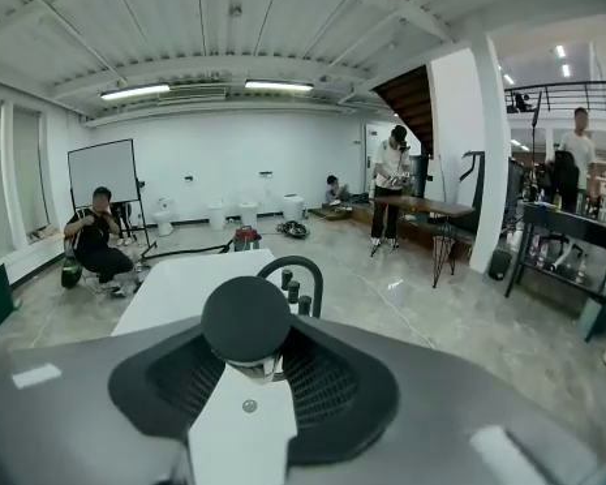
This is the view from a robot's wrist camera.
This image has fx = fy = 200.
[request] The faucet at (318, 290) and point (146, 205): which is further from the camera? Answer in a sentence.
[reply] Between the faucet at (318, 290) and point (146, 205), the object deeper in the scene is point (146, 205).
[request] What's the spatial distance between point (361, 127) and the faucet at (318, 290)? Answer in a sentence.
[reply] The real-world distance between point (361, 127) and the faucet at (318, 290) is approximately 5.87 m.
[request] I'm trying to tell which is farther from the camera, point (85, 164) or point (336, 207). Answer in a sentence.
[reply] Between point (85, 164) and point (336, 207), the greater distance from the camera belongs to point (336, 207).
